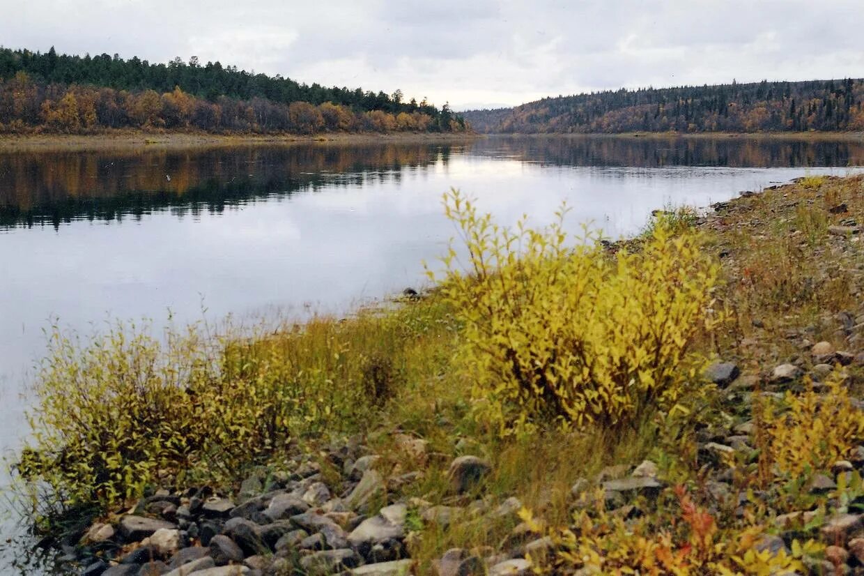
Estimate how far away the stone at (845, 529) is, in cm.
437.1
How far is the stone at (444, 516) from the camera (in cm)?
576.6
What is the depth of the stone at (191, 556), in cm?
639.8
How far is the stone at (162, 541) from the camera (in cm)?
680.9
